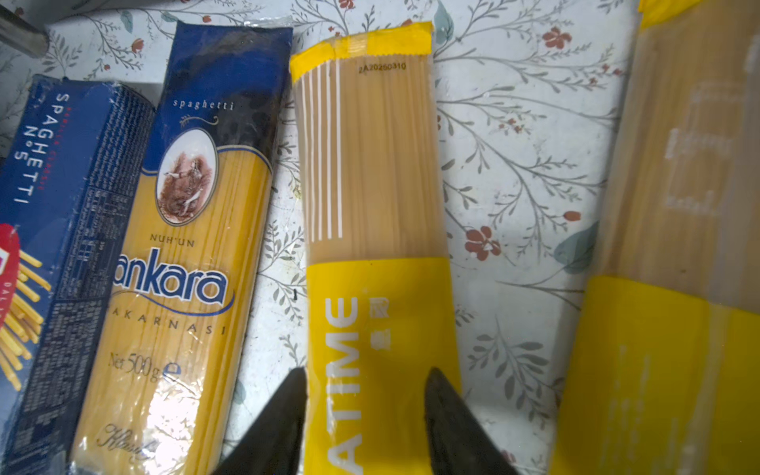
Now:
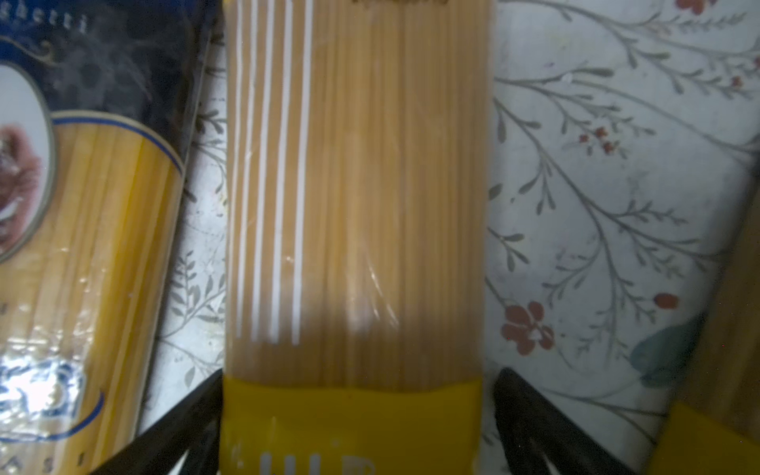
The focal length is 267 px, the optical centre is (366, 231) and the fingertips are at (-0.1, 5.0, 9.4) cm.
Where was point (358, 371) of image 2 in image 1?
[372, 250]
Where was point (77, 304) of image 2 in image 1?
[225, 241]
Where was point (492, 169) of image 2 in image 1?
[447, 151]
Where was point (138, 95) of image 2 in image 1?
[254, 135]
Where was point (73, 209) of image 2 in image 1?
[224, 193]
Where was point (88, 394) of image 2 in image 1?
[228, 292]
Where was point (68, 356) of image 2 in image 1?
[219, 269]
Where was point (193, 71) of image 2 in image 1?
[277, 122]
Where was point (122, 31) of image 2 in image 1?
[248, 107]
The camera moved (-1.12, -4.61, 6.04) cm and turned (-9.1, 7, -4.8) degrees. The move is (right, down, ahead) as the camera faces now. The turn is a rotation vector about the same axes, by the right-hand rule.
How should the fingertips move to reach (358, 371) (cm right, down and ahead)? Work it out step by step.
Same point in image 1: (372, 250)
Lens distortion: small
Without the rotation = (372, 250) rotated by (9.1, -7, 4.8) degrees = (339, 207)
Shift in y = 207 - 371 = -164 px
Pixels from centre = 207 - 231 = -24 px
Depth = (focal length × move down - pixels from centre × move ahead) / shift = (267 × (-4.61) - (-24) × 6.04) / (-164) = (-1230.87 - (-144.96)) / (-164) = -1085.91 / (-164) = 6.6 cm
Right of the camera ≈ -0.2 cm
Down from the camera ≈ 3.2 cm
Offset = (right, down, depth) - fingertips = (-0.2, 3.2, 6.6) - (-0.1, 5.0, 9.4) = (-0.1, -1.8, -2.8) cm
Is that point where the fingertips would close? no
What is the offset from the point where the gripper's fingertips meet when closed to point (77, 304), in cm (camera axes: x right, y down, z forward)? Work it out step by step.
Same point in image 1: (225, 241)
Lens distortion: small
Without the rotation = (225, 241) rotated by (9.1, -7, 4.8) degrees = (180, 183)
Shift in y = 183 - 304 = -121 px
Pixels from centre = 183 - 231 = -48 px
Depth = (focal length × move down - pixels from centre × move ahead) / shift = (267 × (-4.61) - (-48) × 6.04) / (-121) = (-1230.87 - (-289.92)) / (-121) = -940.95 / (-121) = 7.8 cm
Right of the camera ≈ -8.5 cm
Down from the camera ≈ 2.0 cm
Offset = (right, down, depth) - fingertips = (-8.5, 2.0, 7.8) - (-0.1, 5.0, 9.4) = (-8.4, -3.0, -1.6) cm
Is that point where the fingertips would close? no
